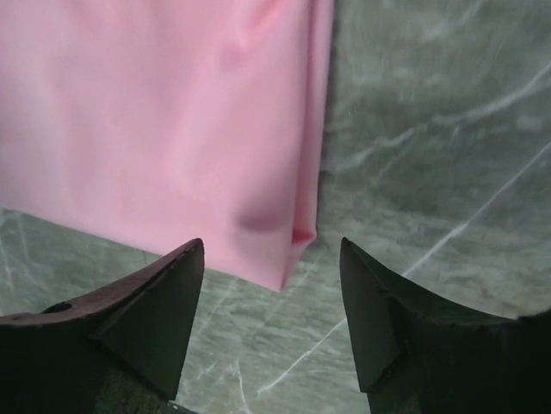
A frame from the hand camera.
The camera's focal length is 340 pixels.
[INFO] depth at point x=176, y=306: 11 centimetres
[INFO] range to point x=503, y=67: 12 centimetres
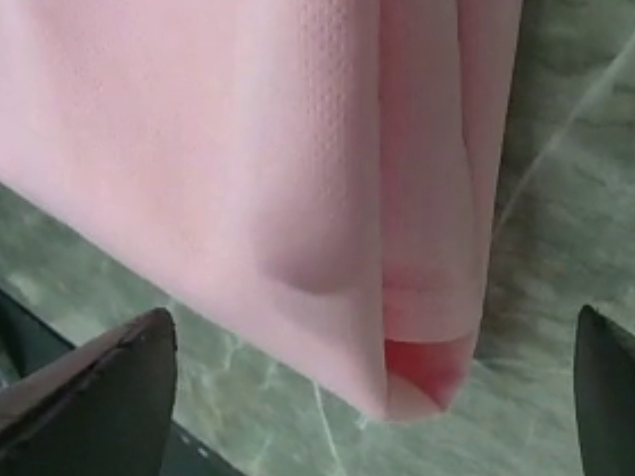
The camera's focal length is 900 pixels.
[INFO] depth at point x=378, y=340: 17 centimetres
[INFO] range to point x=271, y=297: 16 centimetres
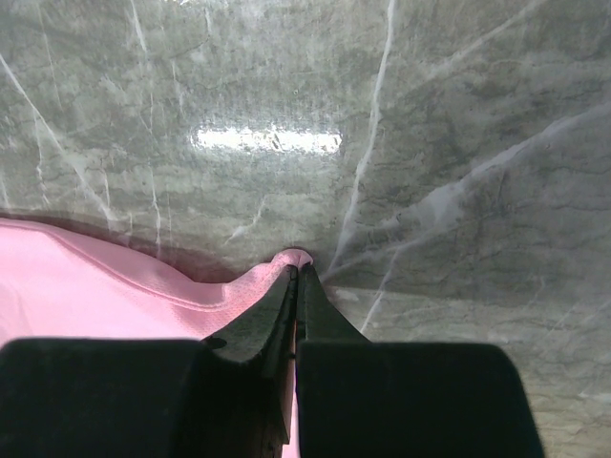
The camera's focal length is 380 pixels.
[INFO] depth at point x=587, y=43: 8 centimetres
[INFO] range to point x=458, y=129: 10 centimetres
